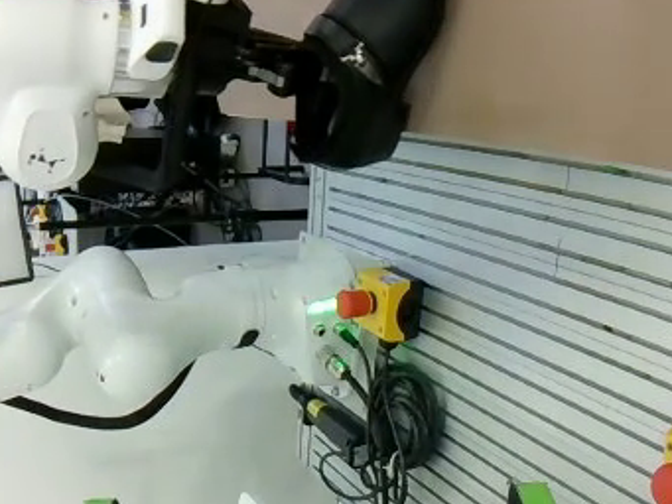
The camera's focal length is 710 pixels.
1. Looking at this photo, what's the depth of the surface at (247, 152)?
About 3304 mm.
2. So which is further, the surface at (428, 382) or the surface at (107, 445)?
It would be the surface at (107, 445).
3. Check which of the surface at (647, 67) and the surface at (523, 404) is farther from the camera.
The more distant is the surface at (523, 404).
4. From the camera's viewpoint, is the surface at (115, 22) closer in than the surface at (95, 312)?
yes
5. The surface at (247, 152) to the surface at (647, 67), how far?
2934 mm
